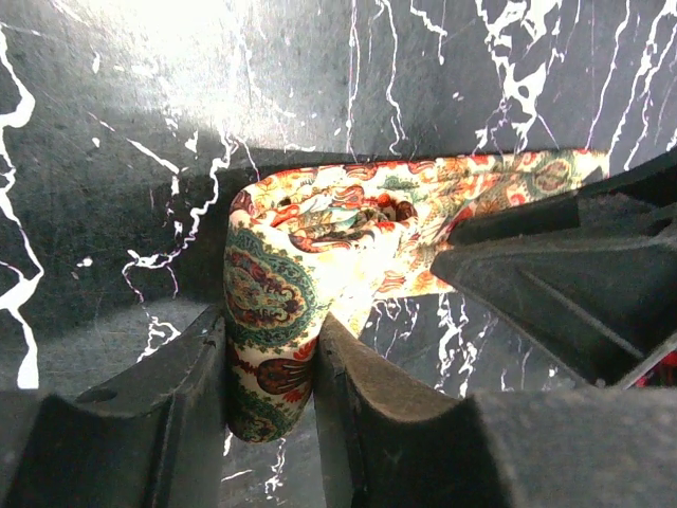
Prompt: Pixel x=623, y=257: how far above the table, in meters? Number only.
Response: 0.079

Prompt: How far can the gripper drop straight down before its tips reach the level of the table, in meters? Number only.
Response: 0.034

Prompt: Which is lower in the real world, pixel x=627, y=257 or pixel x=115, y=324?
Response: pixel x=115, y=324

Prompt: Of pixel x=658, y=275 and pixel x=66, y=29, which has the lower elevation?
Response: pixel x=66, y=29

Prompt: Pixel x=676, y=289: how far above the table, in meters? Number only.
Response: 0.093

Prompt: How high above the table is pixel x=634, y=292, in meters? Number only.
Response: 0.084

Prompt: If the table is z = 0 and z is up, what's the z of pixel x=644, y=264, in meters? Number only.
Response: 0.084

